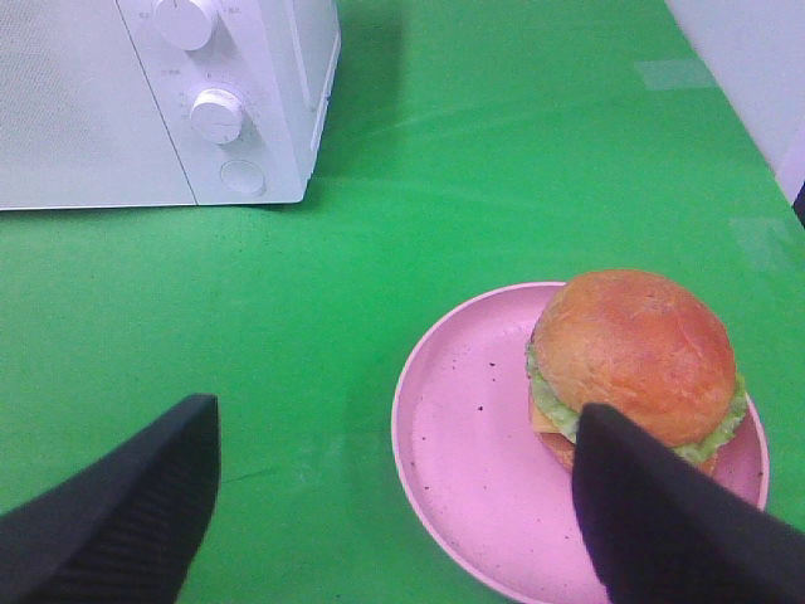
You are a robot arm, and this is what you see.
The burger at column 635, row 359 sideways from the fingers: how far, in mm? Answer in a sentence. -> The lateral move that lines the hand up with the burger at column 635, row 359 is 115 mm to the right.
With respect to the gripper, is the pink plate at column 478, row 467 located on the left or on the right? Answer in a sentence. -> To line up with the pink plate at column 478, row 467, the gripper must shift right.
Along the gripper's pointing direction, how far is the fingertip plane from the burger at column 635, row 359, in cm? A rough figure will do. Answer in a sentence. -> In the pointing direction, the distance still to close between the jaws and the burger at column 635, row 359 is 17 cm.
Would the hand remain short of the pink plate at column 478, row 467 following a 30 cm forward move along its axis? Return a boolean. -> false
